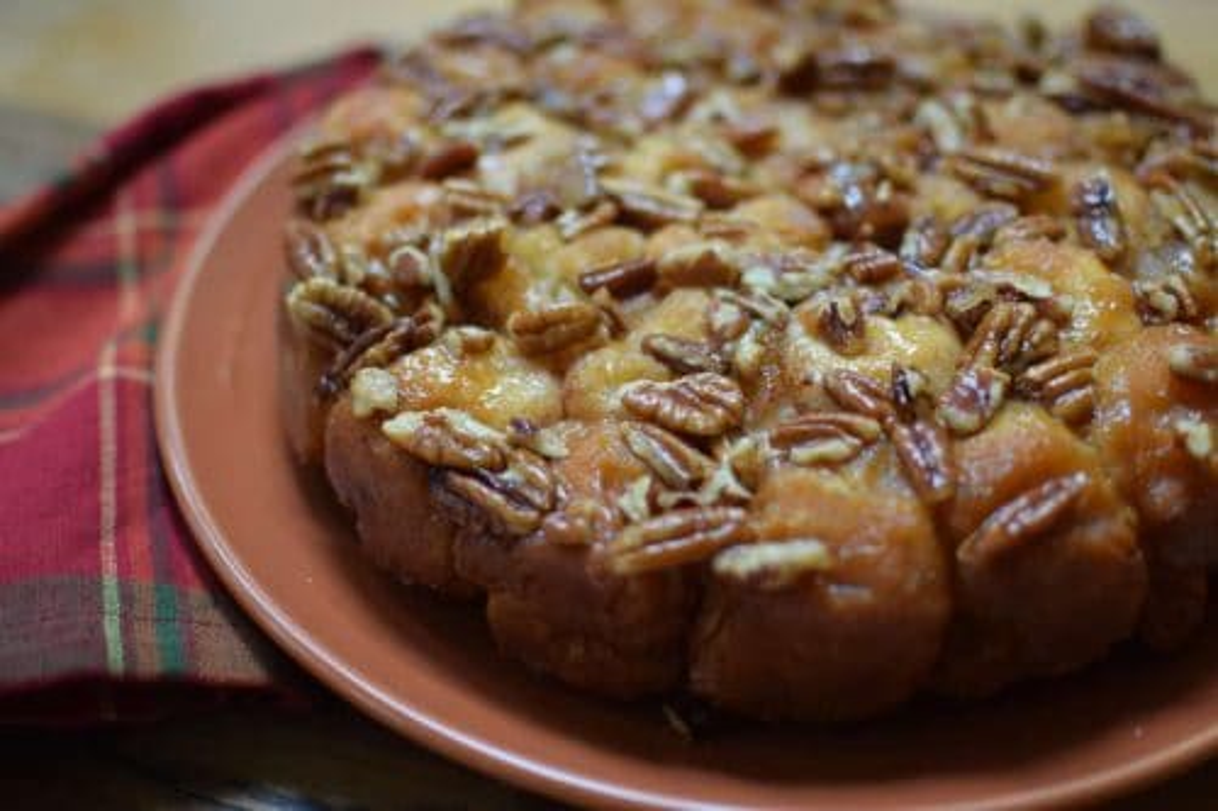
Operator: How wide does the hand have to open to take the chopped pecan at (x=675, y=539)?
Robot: approximately 0.011 m
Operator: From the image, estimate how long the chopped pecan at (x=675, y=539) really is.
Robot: approximately 0.029 m
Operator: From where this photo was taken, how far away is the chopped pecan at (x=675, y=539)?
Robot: approximately 0.402 m
